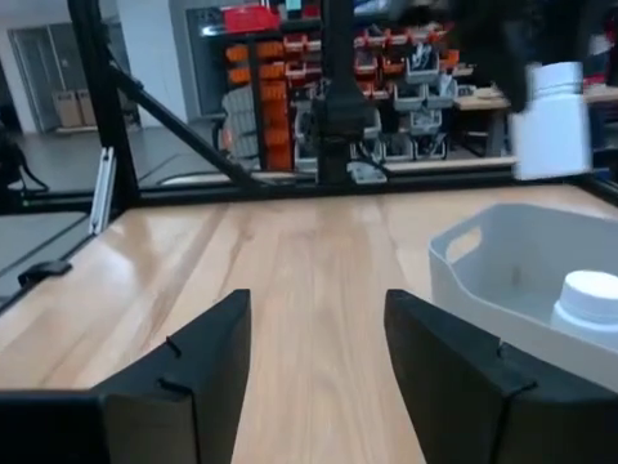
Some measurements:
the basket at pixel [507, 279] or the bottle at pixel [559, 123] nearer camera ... bottle
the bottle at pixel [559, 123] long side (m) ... 0.077
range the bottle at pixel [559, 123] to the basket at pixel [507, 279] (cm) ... 16.9
